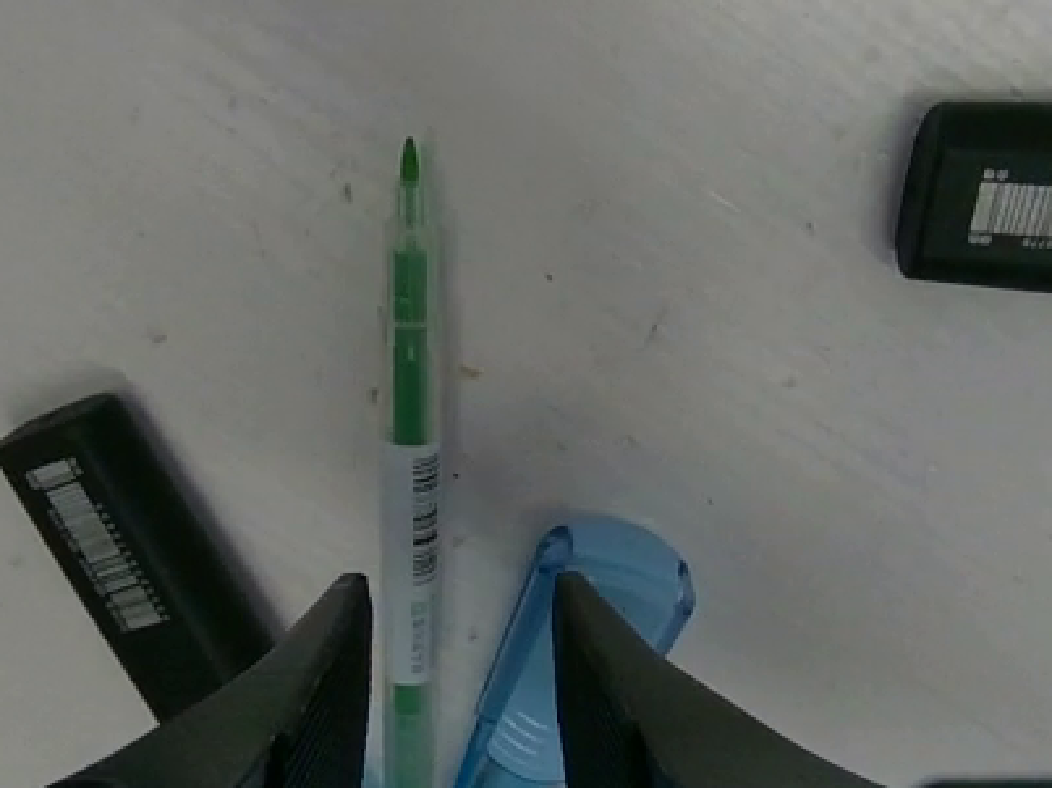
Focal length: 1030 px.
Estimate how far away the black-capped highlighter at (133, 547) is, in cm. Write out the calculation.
Physical size: about 2.4 cm
Edges: (73, 586), (192, 510)
Size in pixels = sqrt((192 - 73)^2 + (586 - 510)^2) = 141 px
Distance = focal length * physical size / size in pixels = 1030 * 2.4 / 141 = 17.5 cm
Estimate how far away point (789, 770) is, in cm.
8.2
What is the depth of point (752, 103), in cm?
14.0
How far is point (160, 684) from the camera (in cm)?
18.0
